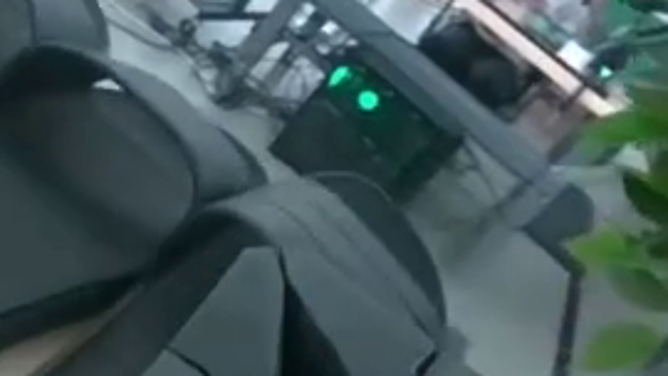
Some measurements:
farther-by point (228, 63) vs point (206, 124) ... 2.82 m
camera-to-point (233, 127) distance ... 2.90 m
point (582, 92) depth value ... 2.75 m
range point (206, 124) to point (228, 63) ... 2.88 m
d(point (246, 72), point (290, 112)) ... 0.24 m
